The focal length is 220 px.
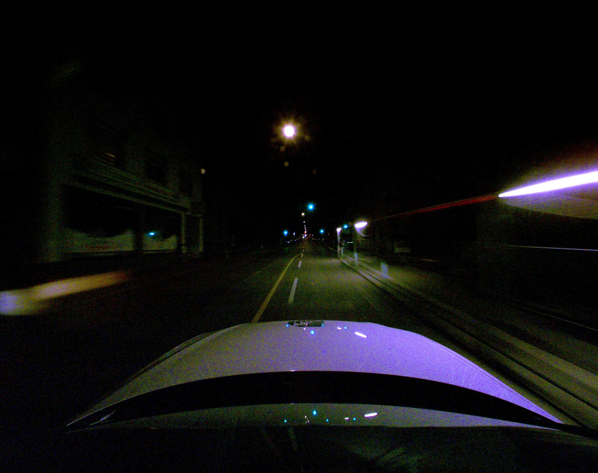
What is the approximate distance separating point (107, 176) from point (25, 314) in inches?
238

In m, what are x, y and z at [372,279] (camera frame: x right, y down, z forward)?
(2.41, 1.52, 7.80)

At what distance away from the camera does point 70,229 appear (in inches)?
308

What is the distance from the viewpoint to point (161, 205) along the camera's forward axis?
12626mm

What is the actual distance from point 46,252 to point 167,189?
6805 millimetres

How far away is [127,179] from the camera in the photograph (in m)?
9.99

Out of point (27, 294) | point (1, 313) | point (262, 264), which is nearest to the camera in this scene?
point (1, 313)

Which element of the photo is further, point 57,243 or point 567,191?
point 567,191

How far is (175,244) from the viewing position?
1404cm

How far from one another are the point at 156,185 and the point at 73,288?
6.35m

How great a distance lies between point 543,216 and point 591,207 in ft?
11.2

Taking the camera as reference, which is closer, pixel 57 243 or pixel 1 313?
pixel 1 313

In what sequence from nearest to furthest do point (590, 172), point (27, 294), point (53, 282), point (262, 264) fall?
point (590, 172) → point (27, 294) → point (53, 282) → point (262, 264)

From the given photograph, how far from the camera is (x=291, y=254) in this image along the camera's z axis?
19813mm

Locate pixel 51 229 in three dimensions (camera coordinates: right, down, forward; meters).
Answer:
(-8.01, -0.17, 7.11)

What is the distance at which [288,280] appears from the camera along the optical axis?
7752 mm

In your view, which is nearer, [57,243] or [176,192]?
[57,243]

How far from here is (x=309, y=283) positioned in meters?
7.43

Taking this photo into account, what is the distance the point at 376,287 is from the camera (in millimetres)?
6528

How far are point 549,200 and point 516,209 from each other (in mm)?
2433

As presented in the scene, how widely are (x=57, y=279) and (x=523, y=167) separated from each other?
33.2 meters

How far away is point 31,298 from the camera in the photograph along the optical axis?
21.0 ft

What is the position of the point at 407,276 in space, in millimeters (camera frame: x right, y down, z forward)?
(3694, 1452, 7910)
